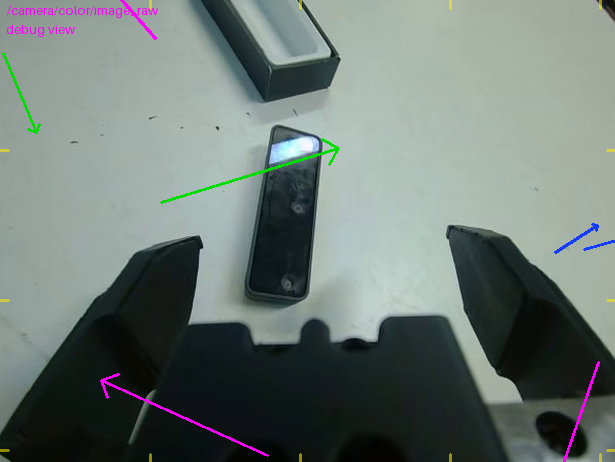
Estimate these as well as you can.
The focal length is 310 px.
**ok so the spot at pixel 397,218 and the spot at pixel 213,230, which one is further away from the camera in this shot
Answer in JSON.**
{"result": "spot at pixel 397,218"}

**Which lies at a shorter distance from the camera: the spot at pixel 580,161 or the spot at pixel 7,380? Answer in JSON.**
{"result": "spot at pixel 7,380"}

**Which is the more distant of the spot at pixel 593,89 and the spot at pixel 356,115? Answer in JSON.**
{"result": "spot at pixel 593,89"}

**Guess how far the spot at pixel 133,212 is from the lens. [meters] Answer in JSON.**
{"result_m": 0.140}

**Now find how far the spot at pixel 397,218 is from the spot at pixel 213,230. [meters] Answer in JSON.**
{"result_m": 0.103}

